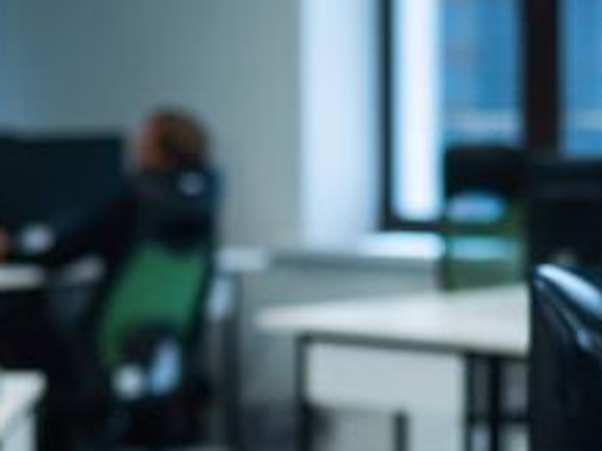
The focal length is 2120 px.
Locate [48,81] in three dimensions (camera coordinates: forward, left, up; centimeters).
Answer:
(829, 99, 56)

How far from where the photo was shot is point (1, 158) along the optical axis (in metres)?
7.32

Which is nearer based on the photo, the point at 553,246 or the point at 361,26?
the point at 553,246

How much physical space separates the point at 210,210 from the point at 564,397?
156 inches

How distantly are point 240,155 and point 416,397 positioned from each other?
109 inches

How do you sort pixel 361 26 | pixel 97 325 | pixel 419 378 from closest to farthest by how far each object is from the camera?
pixel 419 378, pixel 97 325, pixel 361 26

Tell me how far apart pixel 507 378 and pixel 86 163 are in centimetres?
220

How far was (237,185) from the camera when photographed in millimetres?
7765

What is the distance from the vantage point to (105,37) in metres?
8.13

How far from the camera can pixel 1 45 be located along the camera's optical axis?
8495 millimetres

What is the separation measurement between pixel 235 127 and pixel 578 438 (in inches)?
204

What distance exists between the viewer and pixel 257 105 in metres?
7.68

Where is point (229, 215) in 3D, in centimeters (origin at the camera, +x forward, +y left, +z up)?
(780, 26, 4)

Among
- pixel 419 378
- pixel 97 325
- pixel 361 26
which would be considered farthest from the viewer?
pixel 361 26

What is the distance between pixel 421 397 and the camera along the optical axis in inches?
201

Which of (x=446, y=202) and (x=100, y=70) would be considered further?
(x=100, y=70)

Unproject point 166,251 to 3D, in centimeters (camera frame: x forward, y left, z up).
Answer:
(649, 41, -8)

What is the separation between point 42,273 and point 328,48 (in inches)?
55.0

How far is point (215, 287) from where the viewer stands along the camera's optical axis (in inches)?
274

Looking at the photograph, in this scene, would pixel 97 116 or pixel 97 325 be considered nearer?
pixel 97 325

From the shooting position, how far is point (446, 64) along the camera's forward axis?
7.72 metres

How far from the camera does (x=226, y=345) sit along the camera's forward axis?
7394 millimetres

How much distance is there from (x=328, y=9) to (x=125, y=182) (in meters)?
1.07
